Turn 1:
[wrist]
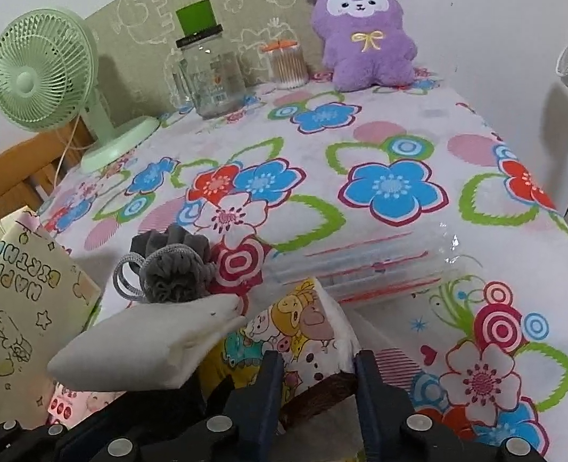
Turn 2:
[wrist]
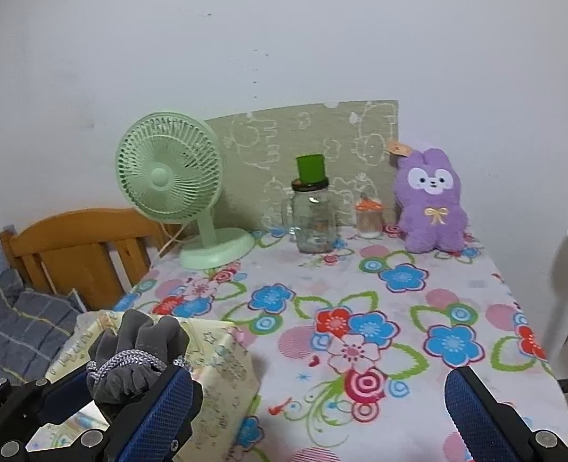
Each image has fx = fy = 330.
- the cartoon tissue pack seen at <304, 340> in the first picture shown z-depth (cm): 12
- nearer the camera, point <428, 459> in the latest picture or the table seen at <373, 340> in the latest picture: point <428, 459> in the latest picture
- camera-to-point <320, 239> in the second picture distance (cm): 63
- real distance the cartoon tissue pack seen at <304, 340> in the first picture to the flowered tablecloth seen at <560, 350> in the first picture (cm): 13
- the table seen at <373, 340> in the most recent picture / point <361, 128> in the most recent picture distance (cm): 46
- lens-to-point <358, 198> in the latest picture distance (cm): 73
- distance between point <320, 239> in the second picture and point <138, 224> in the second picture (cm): 51
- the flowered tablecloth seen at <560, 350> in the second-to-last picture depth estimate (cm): 11
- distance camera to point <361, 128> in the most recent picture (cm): 67
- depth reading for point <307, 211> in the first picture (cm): 24
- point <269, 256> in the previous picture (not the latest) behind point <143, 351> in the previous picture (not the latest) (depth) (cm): 11
